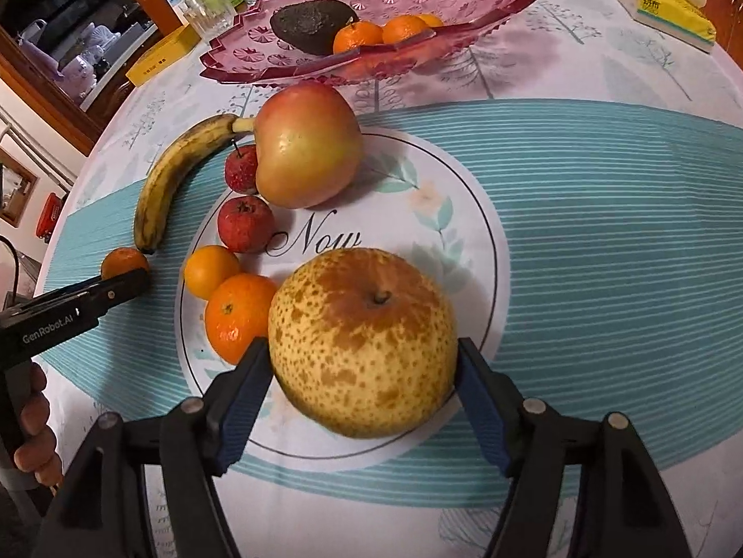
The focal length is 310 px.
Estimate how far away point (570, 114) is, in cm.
15.6
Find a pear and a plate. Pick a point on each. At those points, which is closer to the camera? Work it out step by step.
Pear: at (363, 342), depth ≈ 8.2 cm
Plate: at (463, 224), depth ≈ 15.0 cm
Depths: 8.2 < 15.0
Answer: pear
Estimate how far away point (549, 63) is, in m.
0.179
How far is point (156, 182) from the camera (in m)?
0.210
